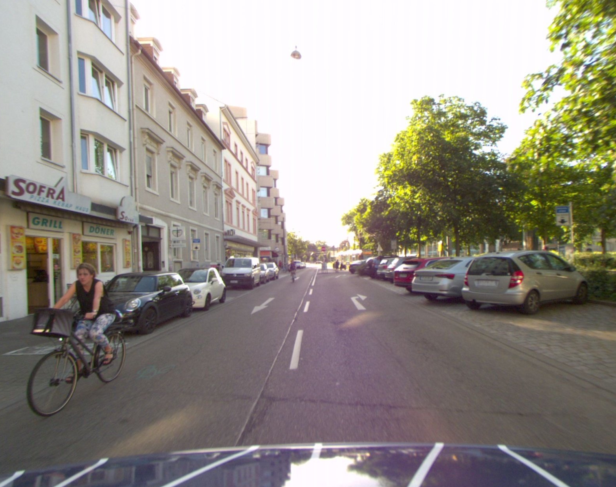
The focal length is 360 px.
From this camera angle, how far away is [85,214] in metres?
11.5

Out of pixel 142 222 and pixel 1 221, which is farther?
pixel 142 222

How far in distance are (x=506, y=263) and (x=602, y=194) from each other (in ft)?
82.2

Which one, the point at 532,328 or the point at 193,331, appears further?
the point at 193,331

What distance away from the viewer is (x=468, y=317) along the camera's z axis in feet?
31.4

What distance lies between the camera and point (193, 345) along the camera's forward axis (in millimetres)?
7791

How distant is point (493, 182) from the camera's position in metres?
17.9

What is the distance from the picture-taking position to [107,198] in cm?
1378

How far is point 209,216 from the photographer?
27.8 metres

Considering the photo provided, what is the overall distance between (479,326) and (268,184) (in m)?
60.7

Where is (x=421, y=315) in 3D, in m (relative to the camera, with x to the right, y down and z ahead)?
(3.39, 2.15, 10.41)

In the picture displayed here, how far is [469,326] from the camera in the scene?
833 cm

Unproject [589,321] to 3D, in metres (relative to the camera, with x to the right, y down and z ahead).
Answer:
(6.84, 1.89, 8.33)

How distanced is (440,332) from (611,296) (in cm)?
555

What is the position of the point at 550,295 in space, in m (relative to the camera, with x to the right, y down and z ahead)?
(6.10, 1.32, 8.72)

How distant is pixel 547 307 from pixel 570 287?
121 centimetres

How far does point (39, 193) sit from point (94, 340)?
723cm

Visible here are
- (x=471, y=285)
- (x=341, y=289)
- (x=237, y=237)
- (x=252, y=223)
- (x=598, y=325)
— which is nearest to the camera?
(x=598, y=325)

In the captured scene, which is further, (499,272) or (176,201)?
(176,201)

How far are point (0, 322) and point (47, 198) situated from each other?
351 centimetres

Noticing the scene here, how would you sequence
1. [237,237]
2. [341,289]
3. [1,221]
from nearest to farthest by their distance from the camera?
[1,221]
[341,289]
[237,237]

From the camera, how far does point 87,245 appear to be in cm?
1509

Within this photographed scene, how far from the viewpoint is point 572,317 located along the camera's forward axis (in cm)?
879
